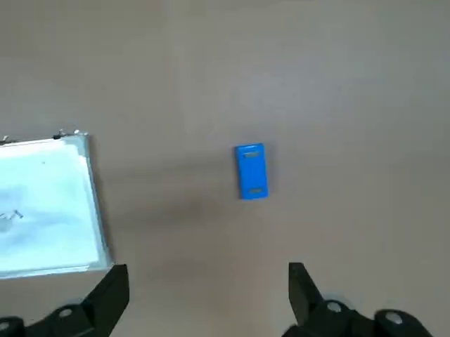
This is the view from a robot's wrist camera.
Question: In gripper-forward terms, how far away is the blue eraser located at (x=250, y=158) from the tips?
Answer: 37.8 centimeters.

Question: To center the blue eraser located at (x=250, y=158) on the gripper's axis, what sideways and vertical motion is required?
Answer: 5.5 centimeters to the right and 3.3 centimeters up.

